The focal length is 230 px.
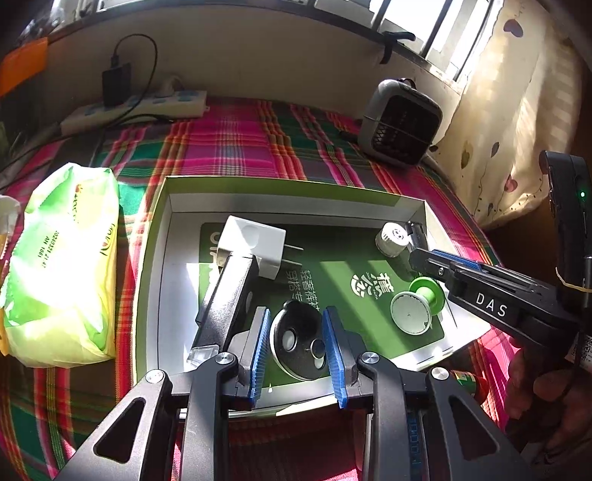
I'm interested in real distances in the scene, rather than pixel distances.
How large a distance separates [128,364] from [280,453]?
98 millimetres

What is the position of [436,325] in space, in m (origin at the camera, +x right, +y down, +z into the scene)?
(0.121, 0.071, 0.164)

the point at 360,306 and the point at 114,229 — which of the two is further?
the point at 360,306

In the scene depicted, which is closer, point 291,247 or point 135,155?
point 291,247

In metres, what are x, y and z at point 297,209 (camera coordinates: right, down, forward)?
(0.001, -0.026, 0.193)

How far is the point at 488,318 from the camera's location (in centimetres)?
8.1

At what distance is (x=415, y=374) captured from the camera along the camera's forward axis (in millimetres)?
68

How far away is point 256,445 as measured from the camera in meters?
0.085

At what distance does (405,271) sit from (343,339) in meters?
0.132

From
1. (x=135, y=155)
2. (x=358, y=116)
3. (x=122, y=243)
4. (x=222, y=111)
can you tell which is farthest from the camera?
(x=358, y=116)

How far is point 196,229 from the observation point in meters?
0.162

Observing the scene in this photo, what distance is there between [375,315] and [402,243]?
69mm

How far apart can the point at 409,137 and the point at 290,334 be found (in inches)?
13.22

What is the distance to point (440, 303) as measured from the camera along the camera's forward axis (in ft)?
0.470

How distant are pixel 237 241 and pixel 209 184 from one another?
0.170 feet

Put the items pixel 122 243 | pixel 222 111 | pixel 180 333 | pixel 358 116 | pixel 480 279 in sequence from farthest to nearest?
pixel 358 116 → pixel 222 111 → pixel 122 243 → pixel 180 333 → pixel 480 279

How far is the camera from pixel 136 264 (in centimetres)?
13.2

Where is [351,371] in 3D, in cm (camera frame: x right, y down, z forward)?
(2.0, 4.6, 7.1)

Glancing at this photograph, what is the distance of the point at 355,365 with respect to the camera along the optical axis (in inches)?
2.89

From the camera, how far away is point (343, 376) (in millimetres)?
70

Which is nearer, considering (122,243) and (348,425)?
(348,425)

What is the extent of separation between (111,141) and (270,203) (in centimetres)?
24.1

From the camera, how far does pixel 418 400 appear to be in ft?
0.187
